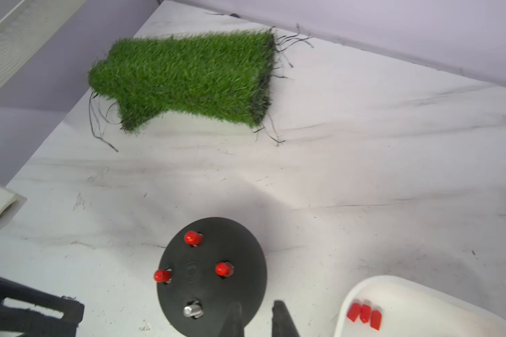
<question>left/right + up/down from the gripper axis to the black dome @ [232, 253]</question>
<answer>The alignment correction needed for the black dome @ [232, 253] in gripper coordinates is 2 cm to the left and 6 cm down.</answer>
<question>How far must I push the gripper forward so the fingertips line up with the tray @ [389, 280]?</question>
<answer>That'd be 10 cm.</answer>
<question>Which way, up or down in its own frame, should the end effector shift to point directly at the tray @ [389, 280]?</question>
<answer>For pointing at the tray @ [389, 280], the required vertical shift in the gripper's own frame is down.</answer>
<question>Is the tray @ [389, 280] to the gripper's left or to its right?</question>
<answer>I'd say right.</answer>
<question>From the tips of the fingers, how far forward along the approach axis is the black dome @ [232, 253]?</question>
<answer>The black dome @ [232, 253] is 10 cm ahead.</answer>
